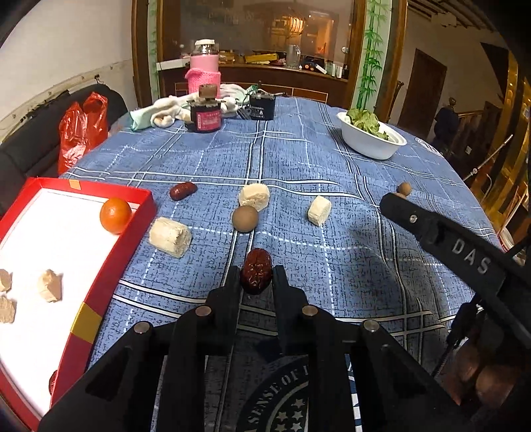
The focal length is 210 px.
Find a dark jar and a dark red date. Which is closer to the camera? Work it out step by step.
Dark jar: pixel (206, 116), depth ≈ 32.4 cm
Dark red date: pixel (256, 270), depth ≈ 11.7 cm
Compare the depths: 11.7 < 32.4
Closer to the camera: dark red date
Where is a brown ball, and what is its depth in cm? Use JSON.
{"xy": [245, 218], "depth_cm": 17.5}
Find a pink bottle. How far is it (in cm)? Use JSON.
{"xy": [203, 68], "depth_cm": 36.3}
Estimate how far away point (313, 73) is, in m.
0.890
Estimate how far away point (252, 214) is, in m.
0.177
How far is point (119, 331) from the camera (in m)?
0.110
